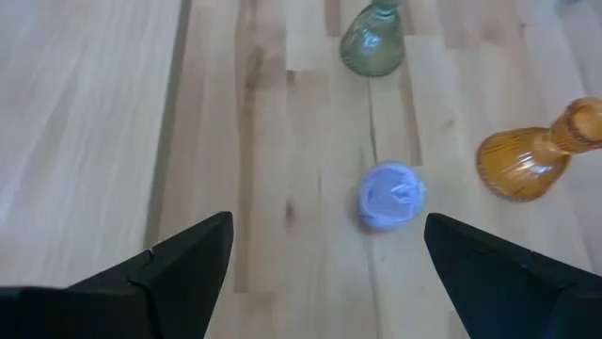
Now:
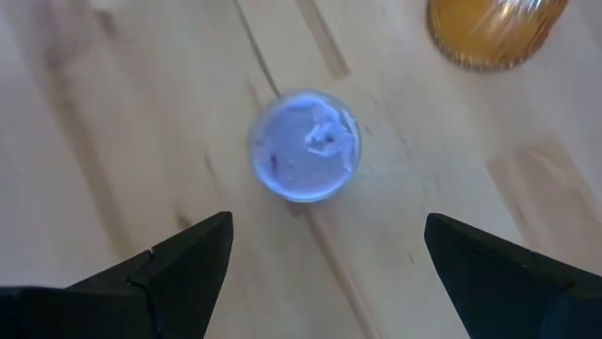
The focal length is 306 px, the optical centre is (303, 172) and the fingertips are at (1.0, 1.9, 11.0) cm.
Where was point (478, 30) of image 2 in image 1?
[505, 172]
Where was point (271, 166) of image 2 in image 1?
[367, 196]
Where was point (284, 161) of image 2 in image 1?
[376, 196]
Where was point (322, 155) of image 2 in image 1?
[398, 201]
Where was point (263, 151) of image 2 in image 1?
[366, 186]
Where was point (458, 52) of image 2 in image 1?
[490, 180]
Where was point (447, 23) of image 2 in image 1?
[488, 160]
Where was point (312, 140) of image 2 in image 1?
[396, 191]
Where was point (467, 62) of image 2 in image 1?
[494, 187]
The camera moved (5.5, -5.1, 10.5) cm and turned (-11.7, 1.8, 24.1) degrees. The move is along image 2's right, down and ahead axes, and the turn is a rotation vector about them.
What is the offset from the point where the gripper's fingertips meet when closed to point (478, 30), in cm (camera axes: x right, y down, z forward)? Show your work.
In image 1: (505, 172)
Lens distortion: small
Corrected for the turn = (505, 172) rotated by (11.7, -1.8, -24.1) degrees = (470, 27)
Parallax in x = 470 - 478 = -8 px, too small to triangulate
Depth ~ 15.8 cm
Right of the camera ~ 9.2 cm
Down from the camera ~ -7.4 cm
Offset = (right, down, depth) - fingertips = (9.2, -7.4, 15.8) - (1.0, 1.9, 11.0) = (8.2, -9.3, 4.8) cm
Would the fingertips close on that exact spot? no
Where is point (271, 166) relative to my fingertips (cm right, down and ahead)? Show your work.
In image 1: (367, 196)
Lens distortion: small
Corrected for the turn = (367, 196) rotated by (11.7, -1.8, -24.1) degrees = (349, 109)
Parallax in x = 349 - 271 = 78 px
Pixels from centre = 349 - 303 = 46 px
Depth = (focal length * move right - pixels from centre * move ahead) / parallax = (306 * 5.5 - 46 * 10.5) / 78 = (1683 - 483) / 78 = 1200 / 78 = 15.4 cm
Right of the camera = (x - centre x) * depth / focal length = (271 - 303) * 15.4 / 306 = -1.6 cm
Down from the camera = (y - centre y) * depth / focal length = (166 - 172) * 15.4 / 306 = -0.3 cm
Offset = (right, down, depth) - fingertips = (-1.6, -0.3, 15.4) - (1.0, 1.9, 11.0) = (-2.6, -2.2, 4.4) cm
Would the fingertips close on that exact spot? no
